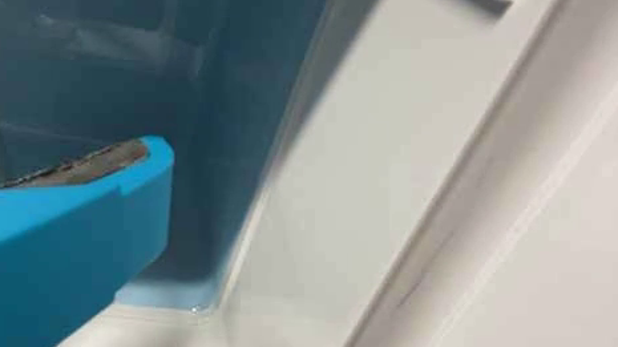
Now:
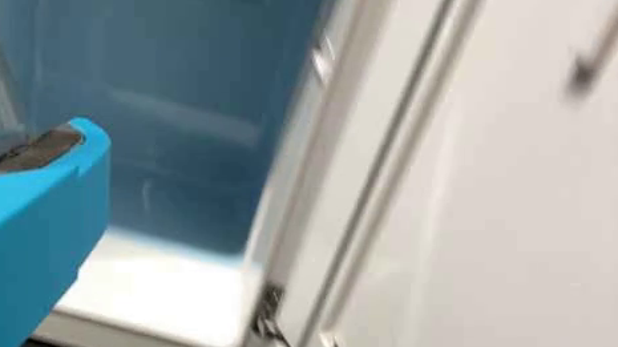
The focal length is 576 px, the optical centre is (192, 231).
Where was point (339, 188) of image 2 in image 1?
[551, 275]
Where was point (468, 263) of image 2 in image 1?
out of view
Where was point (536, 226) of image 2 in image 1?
out of view
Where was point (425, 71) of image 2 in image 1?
out of view
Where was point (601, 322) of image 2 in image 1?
out of view
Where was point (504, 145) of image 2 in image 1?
out of view
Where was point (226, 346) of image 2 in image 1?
out of view
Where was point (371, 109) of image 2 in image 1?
out of view
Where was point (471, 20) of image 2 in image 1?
out of view
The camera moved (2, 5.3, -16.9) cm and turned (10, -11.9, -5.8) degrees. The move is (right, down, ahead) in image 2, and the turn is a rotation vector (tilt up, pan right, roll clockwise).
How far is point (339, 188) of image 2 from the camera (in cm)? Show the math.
In image 1: (551, 275)
Lens distortion: small
With the camera's turn undone = (551, 275) rotated by (-10, 11.9, 5.8) degrees = (751, 448)
Parallax in x = 751 - 339 = 412 px
Pixels from centre = 751 - 192 = 559 px
Depth = (focal length · move right - pixels from centre · move ahead) / parallax = (576 · 2 - 559 · (-16.9)) / 412 = (1152 - (-9447.1)) / 412 = 10599.1 / 412 = 25.7 cm
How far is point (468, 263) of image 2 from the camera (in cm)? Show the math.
In image 1: out of view, so can't triangulate
Estimated depth ≈ 19.7 cm
